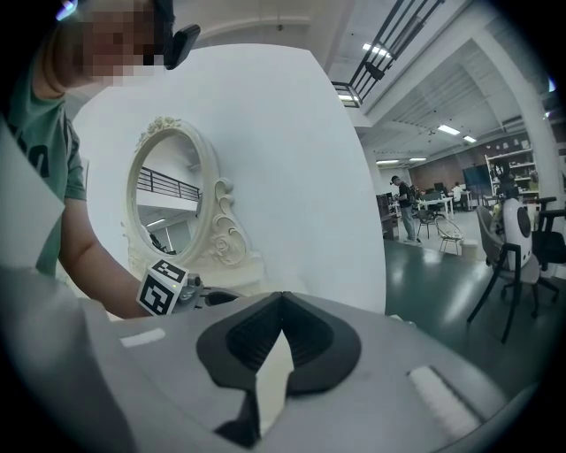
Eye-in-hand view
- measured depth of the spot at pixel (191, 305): 18 cm
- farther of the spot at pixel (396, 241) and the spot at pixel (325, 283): the spot at pixel (396, 241)
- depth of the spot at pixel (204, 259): 45 cm
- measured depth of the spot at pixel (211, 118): 45 cm
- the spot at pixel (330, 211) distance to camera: 51 cm
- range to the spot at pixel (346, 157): 51 cm
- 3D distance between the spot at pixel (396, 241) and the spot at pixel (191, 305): 381 cm
